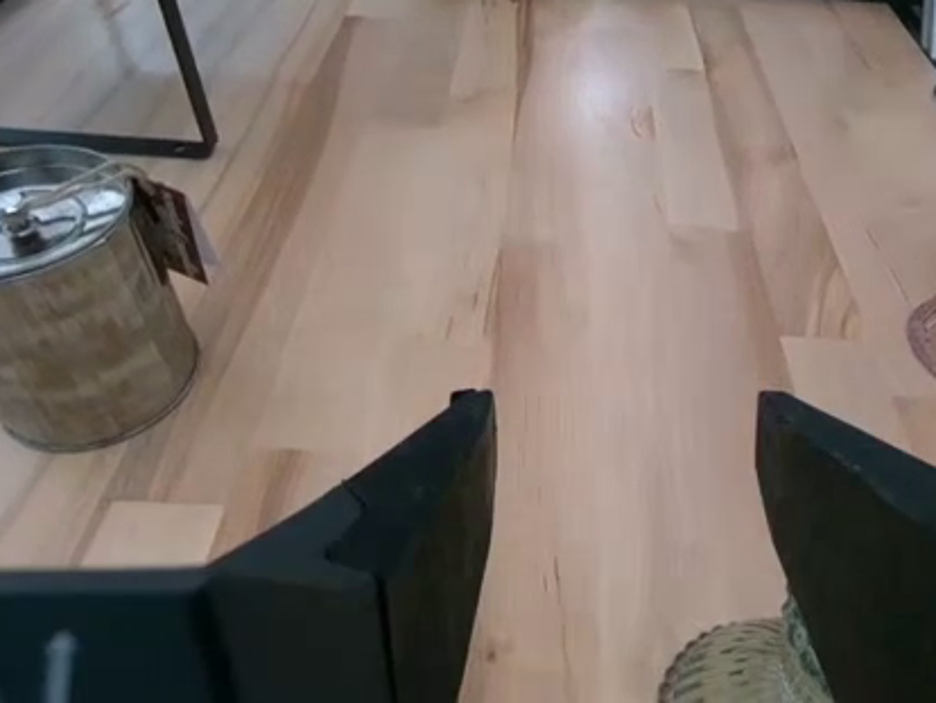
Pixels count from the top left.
how to center the jaws on the olive holder at x=754, y=665? left or right, up or down, how much
Go 0.050m to the right and 0.133m down.
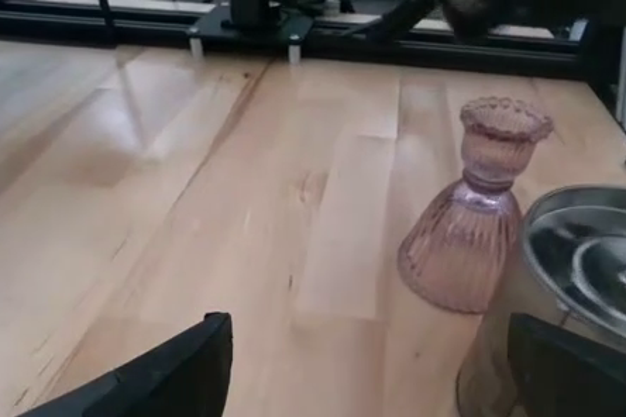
how to center the jaws on the holder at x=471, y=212? left or right, up or down, how much
Go 0.056m to the right and 0.001m up.
